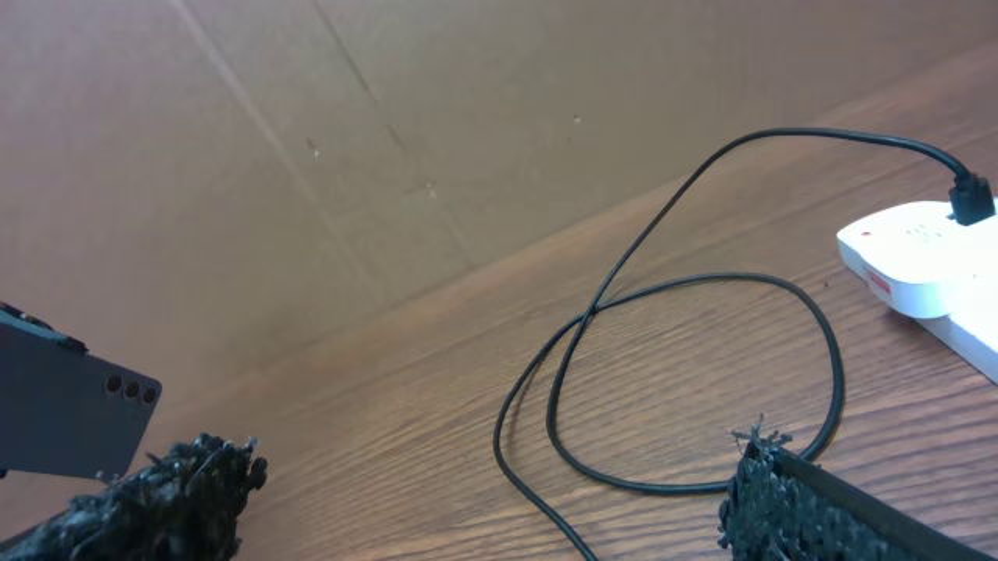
in camera coordinates (x right, y down, z forward), what is the position of the plug? use cm. (22.5, -3.7, 23.6)
How far and in which direction is the power strip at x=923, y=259 from the gripper's fingertips? Give it as x, y, z in cm using camera axes x right, y down, z forward. (21.4, -4.4, 15.5)
